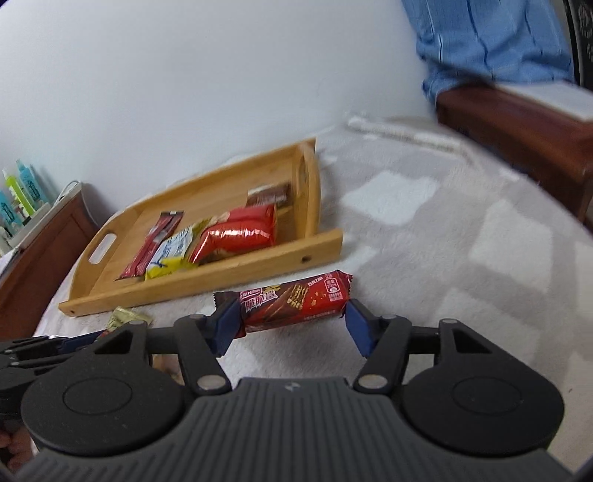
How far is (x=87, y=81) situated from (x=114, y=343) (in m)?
0.752

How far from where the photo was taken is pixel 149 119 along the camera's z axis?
564 millimetres

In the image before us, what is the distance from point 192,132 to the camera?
23.42 inches

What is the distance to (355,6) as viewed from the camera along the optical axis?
424 mm

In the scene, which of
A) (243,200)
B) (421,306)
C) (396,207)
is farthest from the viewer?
(243,200)

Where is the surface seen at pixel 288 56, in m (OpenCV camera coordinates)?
(-0.010, -0.383, 0.500)

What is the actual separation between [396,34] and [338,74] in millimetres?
171

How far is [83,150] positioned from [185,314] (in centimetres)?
68.4

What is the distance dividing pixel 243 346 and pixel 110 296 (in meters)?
0.170

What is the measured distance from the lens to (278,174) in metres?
0.377

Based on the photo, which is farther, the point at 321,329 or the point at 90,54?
the point at 90,54

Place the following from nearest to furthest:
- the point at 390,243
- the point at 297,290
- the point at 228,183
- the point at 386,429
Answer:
the point at 386,429
the point at 297,290
the point at 390,243
the point at 228,183

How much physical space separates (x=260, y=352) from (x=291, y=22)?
0.592 m

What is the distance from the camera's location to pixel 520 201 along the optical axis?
0.668 ft

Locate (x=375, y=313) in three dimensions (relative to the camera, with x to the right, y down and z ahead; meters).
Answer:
(0.055, 0.051, 0.175)

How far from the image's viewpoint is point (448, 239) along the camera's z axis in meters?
0.201

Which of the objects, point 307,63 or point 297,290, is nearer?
point 297,290

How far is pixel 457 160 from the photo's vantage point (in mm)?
286

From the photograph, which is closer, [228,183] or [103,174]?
[228,183]

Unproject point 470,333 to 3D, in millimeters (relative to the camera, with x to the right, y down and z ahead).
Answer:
(59, 32, 74)

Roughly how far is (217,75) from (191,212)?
351 mm

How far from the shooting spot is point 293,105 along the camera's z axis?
22.37 inches

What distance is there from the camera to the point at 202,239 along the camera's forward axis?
0.236 m
